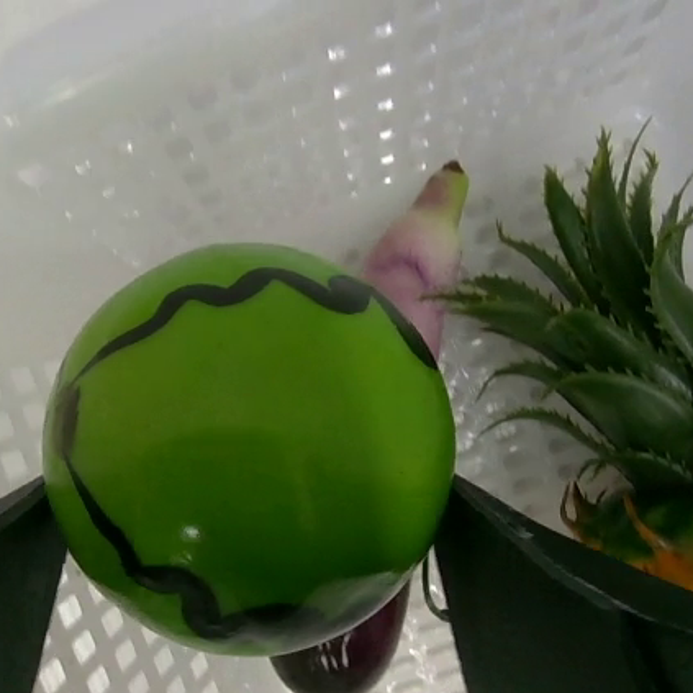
The breadth of the green ball is about 74 millimetres.
Seen from the camera, the eggplant lies at a depth of 192 millimetres.
The camera sees the pineapple at a depth of 159 millimetres.
Seen from the camera, the green ball lies at a depth of 103 millimetres.
Measured in 3D, the distance from the eggplant @ (413, 246) to the pineapple @ (657, 428) is 83 millimetres.
